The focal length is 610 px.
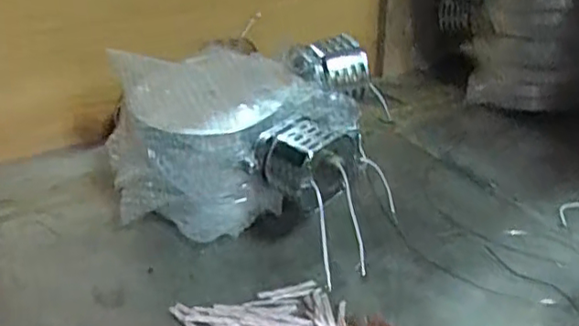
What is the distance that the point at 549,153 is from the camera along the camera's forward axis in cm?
60.1

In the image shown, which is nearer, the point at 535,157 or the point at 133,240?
the point at 133,240

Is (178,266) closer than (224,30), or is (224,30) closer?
(178,266)

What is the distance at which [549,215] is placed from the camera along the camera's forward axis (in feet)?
1.629

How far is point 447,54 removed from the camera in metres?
0.714

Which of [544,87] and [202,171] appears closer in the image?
[202,171]

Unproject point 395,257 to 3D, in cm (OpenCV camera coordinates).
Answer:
(7.8, 6.9, 44.9)

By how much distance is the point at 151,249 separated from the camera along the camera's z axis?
471 mm

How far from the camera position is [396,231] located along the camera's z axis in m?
0.469

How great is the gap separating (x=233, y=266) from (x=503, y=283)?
7.48 inches

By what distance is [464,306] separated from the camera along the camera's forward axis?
40.9 cm

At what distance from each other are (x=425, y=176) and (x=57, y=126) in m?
0.401

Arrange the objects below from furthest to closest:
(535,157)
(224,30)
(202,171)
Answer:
(224,30) > (535,157) > (202,171)

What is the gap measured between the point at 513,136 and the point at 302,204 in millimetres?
297

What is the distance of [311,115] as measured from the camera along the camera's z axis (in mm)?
439

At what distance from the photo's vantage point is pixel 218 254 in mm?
456

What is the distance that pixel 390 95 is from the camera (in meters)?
0.673

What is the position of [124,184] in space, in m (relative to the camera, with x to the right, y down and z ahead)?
(-0.128, 0.017, 0.479)

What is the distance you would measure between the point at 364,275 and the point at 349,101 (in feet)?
0.451

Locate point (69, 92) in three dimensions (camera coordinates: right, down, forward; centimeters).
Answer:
(-21.3, -6.8, 59.3)

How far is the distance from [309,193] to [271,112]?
7.4cm

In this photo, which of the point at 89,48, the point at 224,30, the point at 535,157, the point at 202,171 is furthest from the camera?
the point at 224,30

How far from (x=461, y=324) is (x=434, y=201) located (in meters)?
0.157
